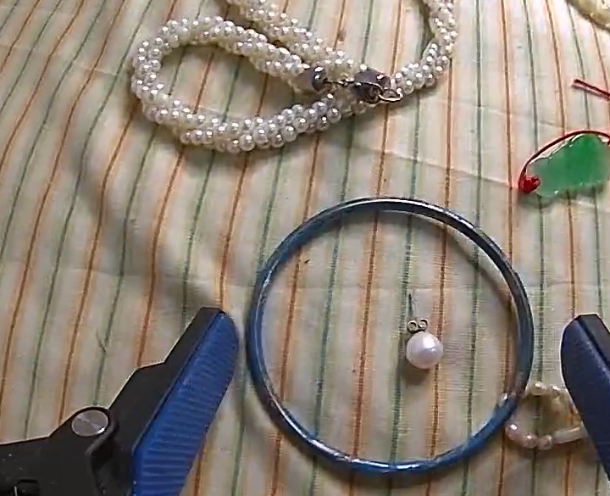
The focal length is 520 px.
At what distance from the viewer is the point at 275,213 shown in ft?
0.444

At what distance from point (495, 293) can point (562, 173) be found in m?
0.043

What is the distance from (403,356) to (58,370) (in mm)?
88

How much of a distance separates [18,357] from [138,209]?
52 mm

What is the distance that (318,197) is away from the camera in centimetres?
13.7

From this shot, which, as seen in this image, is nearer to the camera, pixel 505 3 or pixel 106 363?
pixel 106 363

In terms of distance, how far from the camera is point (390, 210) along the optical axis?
136 millimetres

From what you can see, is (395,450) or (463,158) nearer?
(395,450)

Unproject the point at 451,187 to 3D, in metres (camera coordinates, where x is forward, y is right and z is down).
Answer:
(0.139, 0.040, -0.016)

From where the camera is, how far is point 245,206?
0.135 meters

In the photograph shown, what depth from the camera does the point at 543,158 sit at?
0.455 feet

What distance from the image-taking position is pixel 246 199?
0.136 meters

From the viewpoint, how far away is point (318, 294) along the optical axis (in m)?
0.130

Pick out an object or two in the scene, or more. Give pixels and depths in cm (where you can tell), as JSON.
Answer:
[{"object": "thick white pearl necklace", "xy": [291, 46]}, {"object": "blue bangle", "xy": [307, 436]}, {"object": "pearl earring", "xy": [419, 348], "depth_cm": 12.3}]

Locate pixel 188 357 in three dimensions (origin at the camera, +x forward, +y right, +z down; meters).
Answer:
(0.102, -0.024, 0.022)

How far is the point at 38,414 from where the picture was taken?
0.118 m

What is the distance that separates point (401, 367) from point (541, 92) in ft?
0.322

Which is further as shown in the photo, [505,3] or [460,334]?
[505,3]
